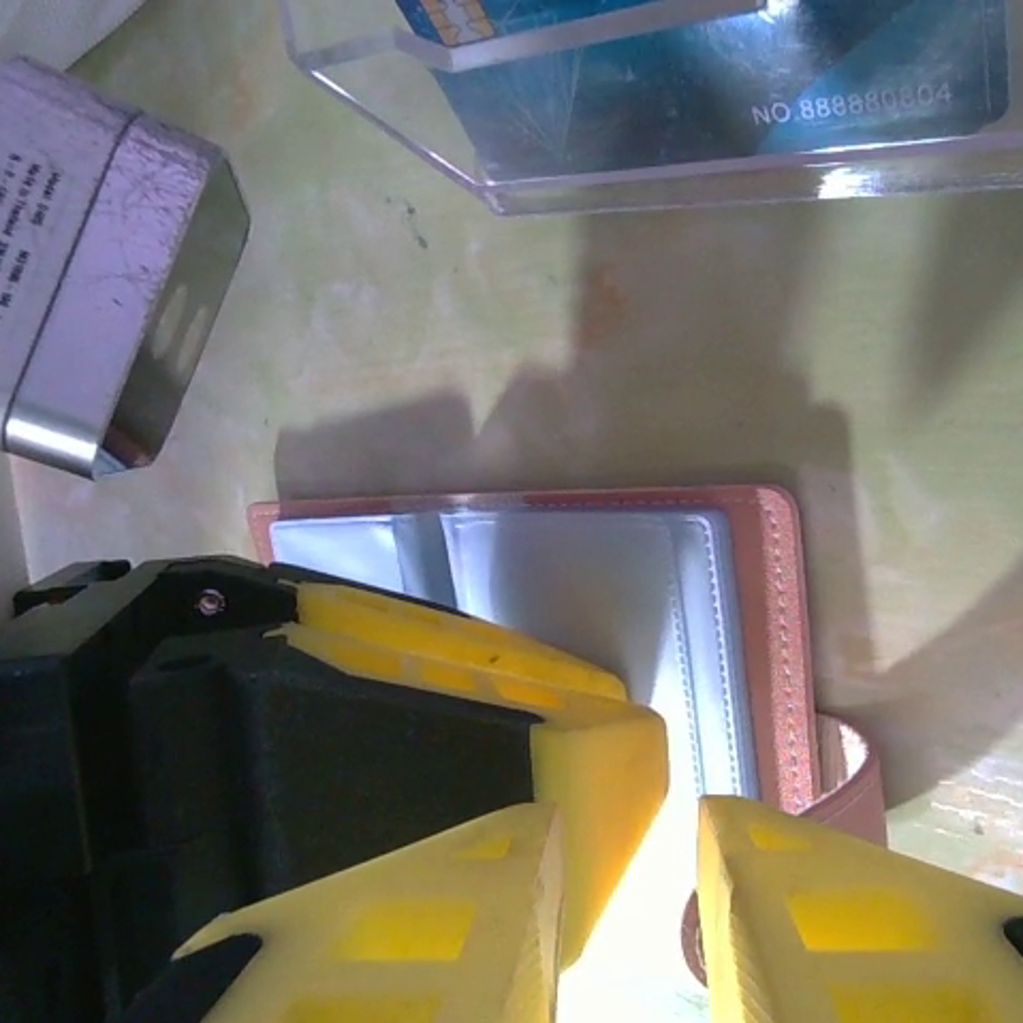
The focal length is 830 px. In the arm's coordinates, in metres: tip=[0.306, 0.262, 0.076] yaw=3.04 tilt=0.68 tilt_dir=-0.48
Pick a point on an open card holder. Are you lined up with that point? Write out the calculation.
Open card holder: pixel (567, 567)
Going straight down, the gripper lands at: (847, 666)
Offset right in the picture: about -0.053 m
Offset up in the picture: about 0.013 m
Picture right, in the arm's axes = (cos(yaw), sin(yaw)) = (cos(3.04), sin(3.04)) = (-0.995, 0.101)
Picture up, in the arm's axes = (-sin(yaw), cos(yaw)) = (-0.101, -0.995)
Move = offset right * picture right + offset up * picture up = -0.053 * (-0.995, 0.101) + 0.013 * (-0.101, -0.995) = (0.051, -0.018) m
Target = tip + move = (0.306, 0.262) + (0.051, -0.018) = (0.357, 0.244) m
Length of the move = sqrt(0.051^2 + (-0.018)^2) = 0.054 m
Lined up (within 0.02 m)? 0.054 >= 0.02, so no
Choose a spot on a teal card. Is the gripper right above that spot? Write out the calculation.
Teal card: pixel (780, 86)
Going straight down, the gripper lands at: (847, 666)
Offset right in the picture: about -0.005 m
Offset up in the picture: about 0.088 m
Picture right, in the arm's axes = (cos(yaw), sin(yaw)) = (cos(3.04), sin(3.04)) = (-0.995, 0.101)
Picture up, in the arm's axes = (-sin(yaw), cos(yaw)) = (-0.101, -0.995)
Move = offset right * picture right + offset up * picture up = -0.005 * (-0.995, 0.101) + 0.088 * (-0.101, -0.995) = (-0.004, -0.088) m
Target = tip + move = (0.306, 0.262) + (-0.004, -0.088) = (0.302, 0.174) m
Length of the move = sqrt((-0.004)^2 + (-0.088)^2) = 0.088 m
Lined up (within 0.02 m)? 0.088 >= 0.02, so no
